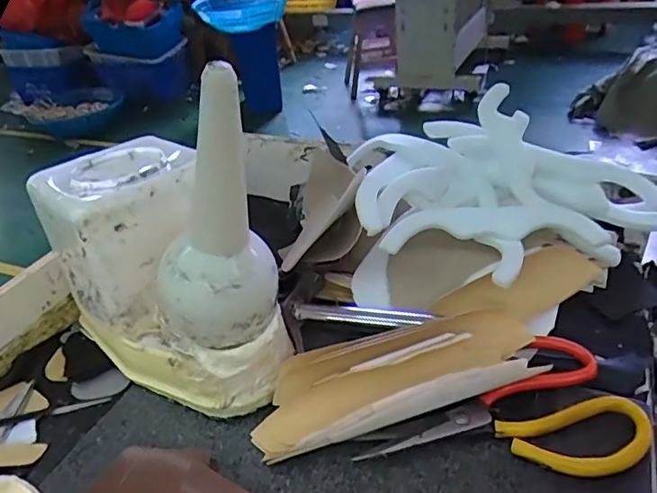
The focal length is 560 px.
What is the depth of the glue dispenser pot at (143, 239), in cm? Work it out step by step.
Opposite edges: (202, 74), (271, 397)
Actual size ≈ 27.6 cm
Size in pixels = sqrt((271 - 202)^2 + (397 - 74)^2) = 330 px
Distance = focal length * actual size / size in pixels = 560 * 27.6 / 330 = 46.8 cm
